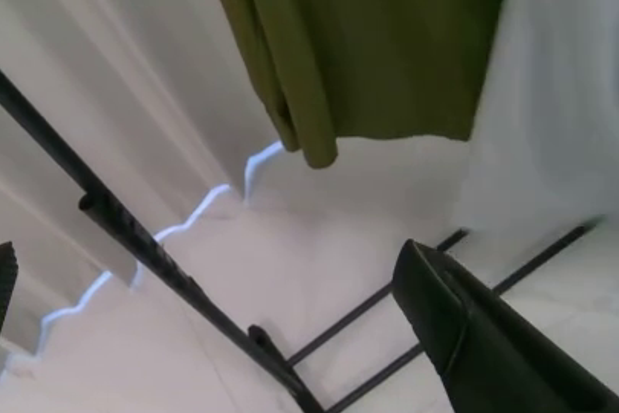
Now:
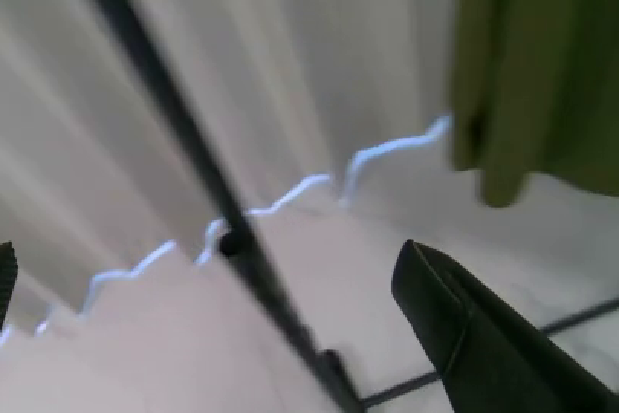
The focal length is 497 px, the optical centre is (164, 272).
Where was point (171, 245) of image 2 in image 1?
[108, 275]
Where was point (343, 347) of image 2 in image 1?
[262, 322]
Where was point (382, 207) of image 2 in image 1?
[276, 200]
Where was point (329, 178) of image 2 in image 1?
[229, 186]
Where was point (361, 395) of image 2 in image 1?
[285, 358]
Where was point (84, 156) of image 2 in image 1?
[9, 204]
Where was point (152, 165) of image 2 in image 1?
[70, 202]
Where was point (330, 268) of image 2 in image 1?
[243, 260]
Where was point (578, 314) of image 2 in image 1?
[438, 247]
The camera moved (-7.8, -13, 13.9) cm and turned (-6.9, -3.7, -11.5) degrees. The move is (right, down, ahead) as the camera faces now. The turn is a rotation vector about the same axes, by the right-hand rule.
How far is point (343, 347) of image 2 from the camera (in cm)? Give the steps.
Same point in image 1: (262, 322)
Lens distortion: small
With the camera's turn undone = (262, 322) rotated by (6.9, 3.7, 11.5) degrees = (289, 285)
Parallax in y = 285 − 347 = -62 px
Pixels from centre = 285 − 272 = 13 px
Depth = (focal length × move down − pixels from centre × move ahead) / parallax = (497 × (-13) − 13 × 13.9) / (-62) = (-6461 − 180.7) / (-62) = -6641.7 / (-62) = 107.1 cm
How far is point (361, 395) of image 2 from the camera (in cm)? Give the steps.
Same point in image 1: (285, 358)
Lens distortion: small
With the camera's turn undone = (285, 358) rotated by (6.9, 3.7, 11.5) degrees = (303, 324)
Parallax in y = 324 − 395 = -71 px
Pixels from centre = 324 − 272 = 52 px
Depth = (focal length × move down − pixels from centre × move ahead) / parallax = (497 × (-13) − 52 × 13.9) / (-71) = (-6461 − 722.8) / (-71) = -7183.8 / (-71) = 101.2 cm
